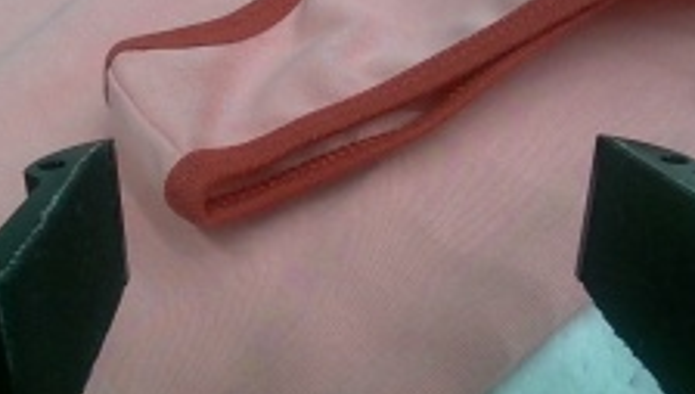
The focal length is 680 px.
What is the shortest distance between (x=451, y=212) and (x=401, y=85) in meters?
0.03

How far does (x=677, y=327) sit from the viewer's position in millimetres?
83

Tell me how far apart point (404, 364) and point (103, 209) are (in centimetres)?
6.1

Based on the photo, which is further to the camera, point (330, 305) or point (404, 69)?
point (404, 69)

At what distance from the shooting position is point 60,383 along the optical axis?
0.245ft

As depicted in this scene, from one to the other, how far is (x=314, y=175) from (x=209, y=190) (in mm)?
23

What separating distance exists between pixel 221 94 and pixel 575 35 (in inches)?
3.42

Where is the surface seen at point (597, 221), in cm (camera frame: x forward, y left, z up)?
(9.8, -3.5, -0.3)

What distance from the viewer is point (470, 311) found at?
0.424 ft

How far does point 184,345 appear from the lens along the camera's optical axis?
0.419ft

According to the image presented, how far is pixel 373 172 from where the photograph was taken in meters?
0.15

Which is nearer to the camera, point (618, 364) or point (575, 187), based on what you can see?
point (618, 364)

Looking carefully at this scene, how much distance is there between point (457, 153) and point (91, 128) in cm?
9.1

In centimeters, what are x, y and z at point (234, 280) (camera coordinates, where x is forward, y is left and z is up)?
(13.7, 2.3, -1.7)

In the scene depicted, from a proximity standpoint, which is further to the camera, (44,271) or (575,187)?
(575,187)

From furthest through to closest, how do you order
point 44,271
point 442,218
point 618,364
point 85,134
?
point 85,134, point 442,218, point 618,364, point 44,271

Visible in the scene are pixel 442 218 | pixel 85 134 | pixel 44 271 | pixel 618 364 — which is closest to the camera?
pixel 44 271

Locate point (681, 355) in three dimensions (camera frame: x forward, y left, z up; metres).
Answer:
(0.082, -0.038, -0.018)

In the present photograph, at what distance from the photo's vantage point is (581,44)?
0.546 ft

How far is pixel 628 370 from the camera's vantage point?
12.0 cm

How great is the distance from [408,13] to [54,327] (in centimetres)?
12.6

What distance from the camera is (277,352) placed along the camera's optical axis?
0.13 meters

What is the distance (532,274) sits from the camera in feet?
0.43
